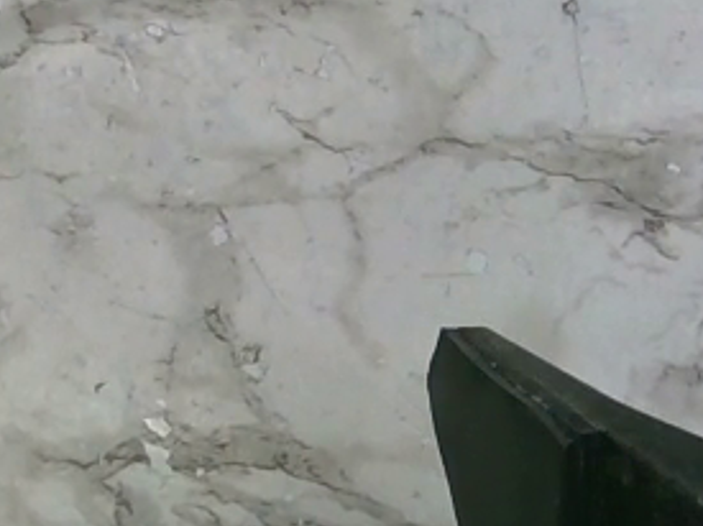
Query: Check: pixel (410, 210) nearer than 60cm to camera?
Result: Yes.
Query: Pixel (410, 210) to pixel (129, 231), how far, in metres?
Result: 0.094m or so.
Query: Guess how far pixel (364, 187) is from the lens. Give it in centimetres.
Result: Estimated at 32.8cm.
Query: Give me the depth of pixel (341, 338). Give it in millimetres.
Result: I'd say 330mm.
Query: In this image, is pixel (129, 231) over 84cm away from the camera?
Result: No.
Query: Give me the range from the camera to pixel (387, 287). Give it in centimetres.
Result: I'd say 32.8cm.
